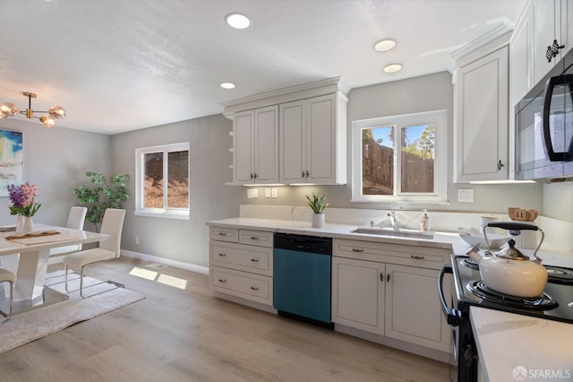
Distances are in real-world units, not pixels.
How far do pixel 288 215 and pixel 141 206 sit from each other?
3198 millimetres

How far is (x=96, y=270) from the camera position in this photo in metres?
4.18

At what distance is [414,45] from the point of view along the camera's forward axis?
2.08 metres

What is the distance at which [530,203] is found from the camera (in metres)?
2.19

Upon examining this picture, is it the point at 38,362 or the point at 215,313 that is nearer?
the point at 38,362

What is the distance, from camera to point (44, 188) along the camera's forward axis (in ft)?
14.8

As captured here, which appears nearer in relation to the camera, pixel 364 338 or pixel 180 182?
pixel 364 338

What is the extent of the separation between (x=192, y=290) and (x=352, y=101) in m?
2.95

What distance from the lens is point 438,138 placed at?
2.63 m

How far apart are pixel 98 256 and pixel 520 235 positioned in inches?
159

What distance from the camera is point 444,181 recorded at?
2590 mm

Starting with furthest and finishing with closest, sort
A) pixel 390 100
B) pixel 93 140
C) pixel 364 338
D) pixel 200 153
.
pixel 93 140, pixel 200 153, pixel 390 100, pixel 364 338

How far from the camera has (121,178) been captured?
194 inches

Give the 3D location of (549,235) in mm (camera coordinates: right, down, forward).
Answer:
(1826, 308, 1897)

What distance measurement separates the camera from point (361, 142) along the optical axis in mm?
2994

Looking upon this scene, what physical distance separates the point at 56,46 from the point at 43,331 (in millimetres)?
2397

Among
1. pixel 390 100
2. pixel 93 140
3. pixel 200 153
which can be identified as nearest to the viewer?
pixel 390 100

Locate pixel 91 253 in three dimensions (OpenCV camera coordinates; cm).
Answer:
(-230, 74, 323)

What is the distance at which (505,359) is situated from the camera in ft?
2.02

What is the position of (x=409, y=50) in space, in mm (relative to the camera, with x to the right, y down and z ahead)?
(974, -1108, 2160)

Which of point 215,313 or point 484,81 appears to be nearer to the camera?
point 484,81

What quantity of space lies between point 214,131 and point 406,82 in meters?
2.64

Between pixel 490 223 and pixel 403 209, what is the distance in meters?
1.44
